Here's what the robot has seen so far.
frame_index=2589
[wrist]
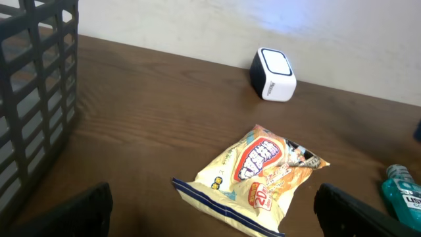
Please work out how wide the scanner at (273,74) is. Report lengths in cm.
I'd put it at 11.3 cm.
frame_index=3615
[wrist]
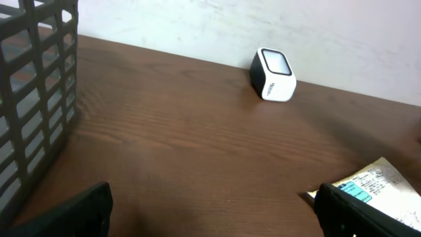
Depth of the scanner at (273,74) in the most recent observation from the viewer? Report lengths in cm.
48.7 cm.
